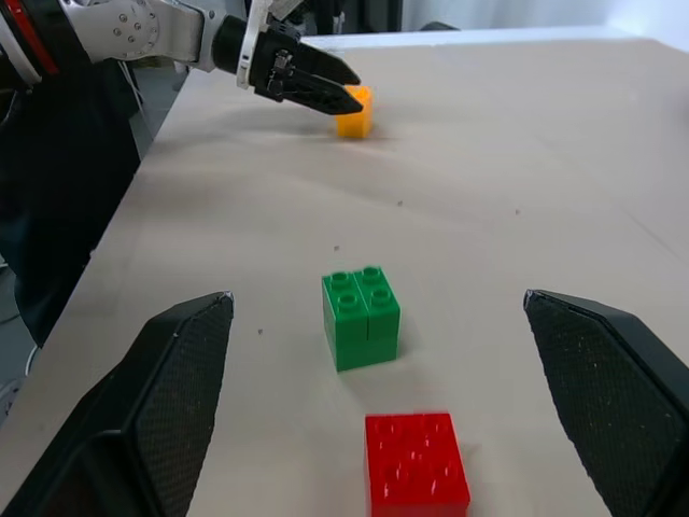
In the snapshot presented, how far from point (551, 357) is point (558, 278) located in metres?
0.173

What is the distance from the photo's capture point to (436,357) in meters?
0.205

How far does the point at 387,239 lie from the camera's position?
0.273 m

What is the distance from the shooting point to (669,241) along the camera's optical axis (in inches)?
10.63

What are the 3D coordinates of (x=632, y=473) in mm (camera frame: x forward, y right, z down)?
(66, 46, 34)

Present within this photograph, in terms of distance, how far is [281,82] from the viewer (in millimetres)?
363

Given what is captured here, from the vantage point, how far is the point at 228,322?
98mm

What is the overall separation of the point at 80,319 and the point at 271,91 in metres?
0.241

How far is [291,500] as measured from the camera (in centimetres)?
15.5

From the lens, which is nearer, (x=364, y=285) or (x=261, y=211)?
(x=364, y=285)

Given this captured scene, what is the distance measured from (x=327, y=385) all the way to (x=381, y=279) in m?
0.055

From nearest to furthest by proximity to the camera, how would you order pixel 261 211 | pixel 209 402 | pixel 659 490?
pixel 659 490
pixel 209 402
pixel 261 211

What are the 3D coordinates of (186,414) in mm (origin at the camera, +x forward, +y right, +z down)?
(74, -27, 27)

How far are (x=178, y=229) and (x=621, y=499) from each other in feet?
0.908

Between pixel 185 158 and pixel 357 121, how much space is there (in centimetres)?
15.6

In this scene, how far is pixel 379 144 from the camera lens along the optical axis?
14.97 inches

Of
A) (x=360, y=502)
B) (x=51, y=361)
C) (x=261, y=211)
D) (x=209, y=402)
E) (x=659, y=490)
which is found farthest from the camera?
(x=261, y=211)

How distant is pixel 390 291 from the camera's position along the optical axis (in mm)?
191

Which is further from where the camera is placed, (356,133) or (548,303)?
(356,133)

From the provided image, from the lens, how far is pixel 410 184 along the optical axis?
32.9 cm

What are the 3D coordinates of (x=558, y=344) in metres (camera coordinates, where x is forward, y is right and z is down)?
(0.089, 0.046, 0.018)

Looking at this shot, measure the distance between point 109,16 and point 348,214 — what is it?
0.244 m
